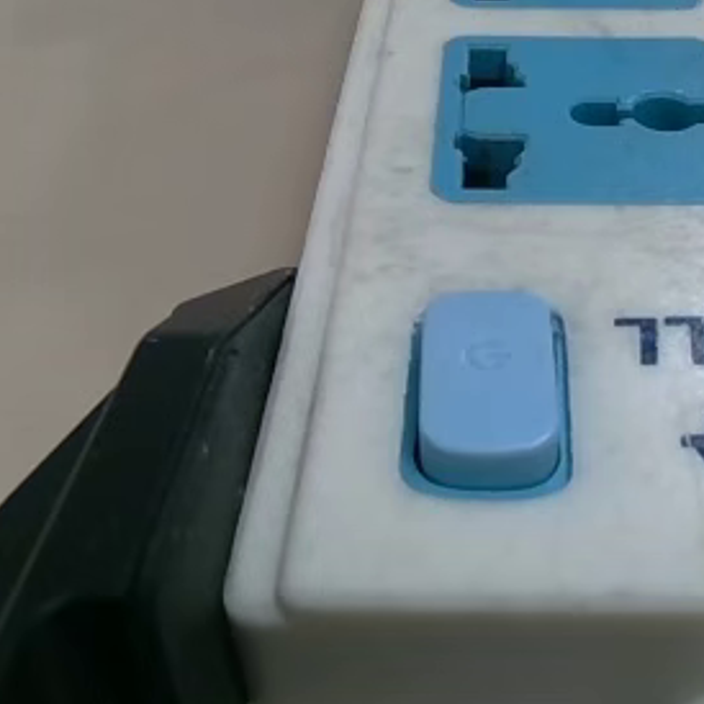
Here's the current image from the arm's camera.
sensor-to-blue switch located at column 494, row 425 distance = 7.4 cm.
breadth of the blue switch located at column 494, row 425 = 1.1 cm.
